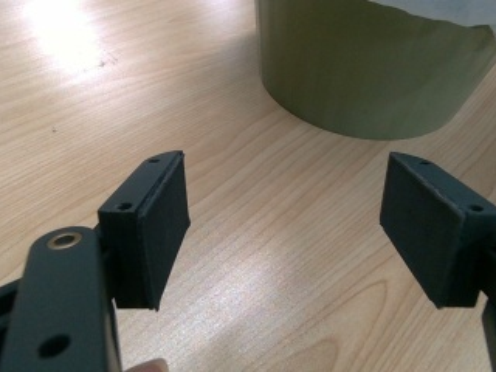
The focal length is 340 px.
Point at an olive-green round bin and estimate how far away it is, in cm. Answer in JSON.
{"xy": [374, 70], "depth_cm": 18.6}
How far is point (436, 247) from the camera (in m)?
0.084
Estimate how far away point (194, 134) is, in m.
0.224
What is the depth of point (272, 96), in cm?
25.1
